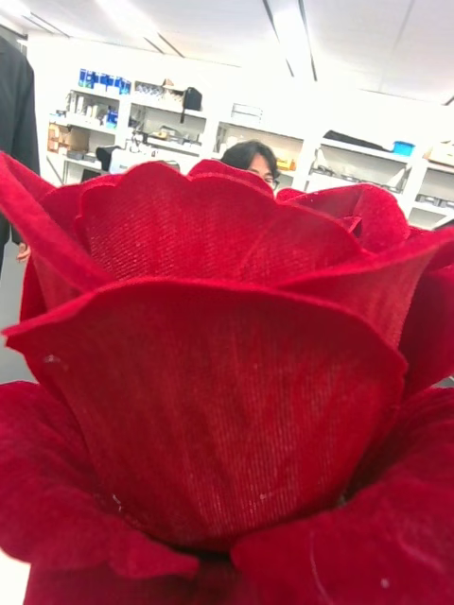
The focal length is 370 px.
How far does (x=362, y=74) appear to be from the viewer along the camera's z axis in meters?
4.762

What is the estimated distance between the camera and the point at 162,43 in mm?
5363

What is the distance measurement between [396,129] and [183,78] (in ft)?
10.756

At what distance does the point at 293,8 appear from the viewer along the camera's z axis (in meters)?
3.634

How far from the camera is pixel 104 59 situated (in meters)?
5.909

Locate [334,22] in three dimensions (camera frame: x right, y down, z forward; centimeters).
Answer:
(110.8, -285.1, 371.5)

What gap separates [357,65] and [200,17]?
1.994 m

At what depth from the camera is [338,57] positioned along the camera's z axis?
4.459m

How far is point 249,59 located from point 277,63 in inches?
16.28

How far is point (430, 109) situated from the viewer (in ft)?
16.847

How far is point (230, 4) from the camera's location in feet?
12.732

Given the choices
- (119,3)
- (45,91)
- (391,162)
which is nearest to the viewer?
(119,3)

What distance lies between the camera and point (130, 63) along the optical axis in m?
5.834

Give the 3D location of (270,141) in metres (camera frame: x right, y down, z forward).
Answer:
(0.692, -2.436, 5.561)

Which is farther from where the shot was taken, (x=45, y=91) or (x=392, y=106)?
(x=45, y=91)

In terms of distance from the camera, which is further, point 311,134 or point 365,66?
point 311,134

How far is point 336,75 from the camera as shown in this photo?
5.000 metres

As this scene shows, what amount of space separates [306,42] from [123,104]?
9.990 feet

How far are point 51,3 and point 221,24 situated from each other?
98.65 inches

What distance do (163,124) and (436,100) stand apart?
3956 mm

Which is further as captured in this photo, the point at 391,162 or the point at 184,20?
the point at 391,162

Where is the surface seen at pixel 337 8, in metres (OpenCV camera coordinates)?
(1.068, -2.803, 3.489)

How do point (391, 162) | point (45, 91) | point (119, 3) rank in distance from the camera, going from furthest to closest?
1. point (45, 91)
2. point (391, 162)
3. point (119, 3)
